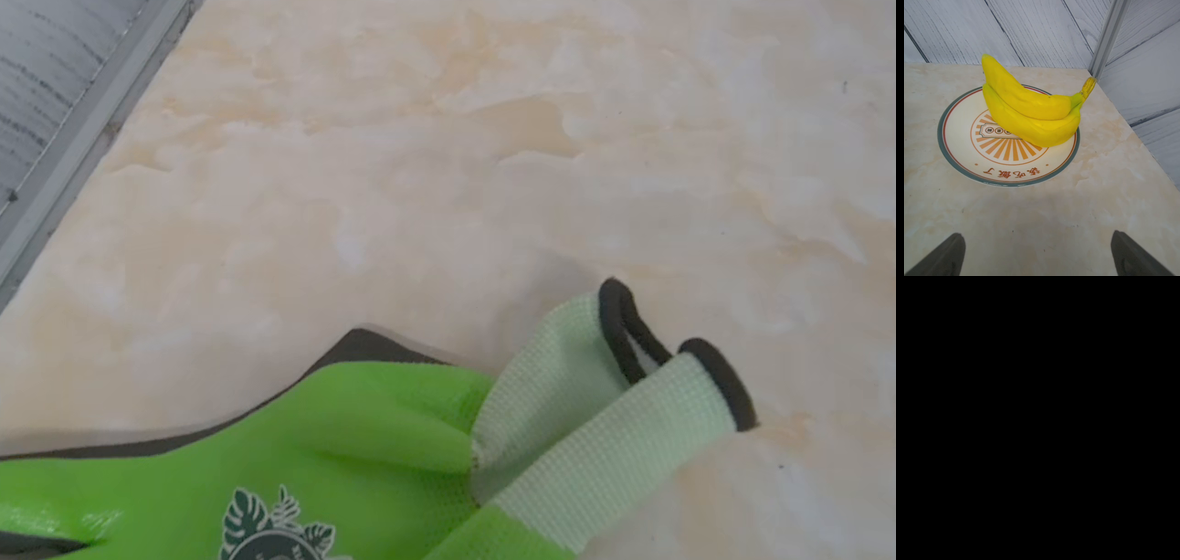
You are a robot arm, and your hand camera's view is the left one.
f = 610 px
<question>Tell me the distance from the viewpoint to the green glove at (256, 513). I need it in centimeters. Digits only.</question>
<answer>15.2</answer>
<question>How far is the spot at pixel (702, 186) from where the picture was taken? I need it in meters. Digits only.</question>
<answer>0.228</answer>
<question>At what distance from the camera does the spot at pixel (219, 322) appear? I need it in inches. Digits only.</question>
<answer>7.4</answer>
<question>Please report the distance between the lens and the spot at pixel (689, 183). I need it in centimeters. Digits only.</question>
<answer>22.9</answer>
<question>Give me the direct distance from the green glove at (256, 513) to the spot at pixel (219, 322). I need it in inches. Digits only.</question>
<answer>2.4</answer>
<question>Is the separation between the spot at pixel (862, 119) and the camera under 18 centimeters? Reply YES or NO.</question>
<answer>NO.</answer>
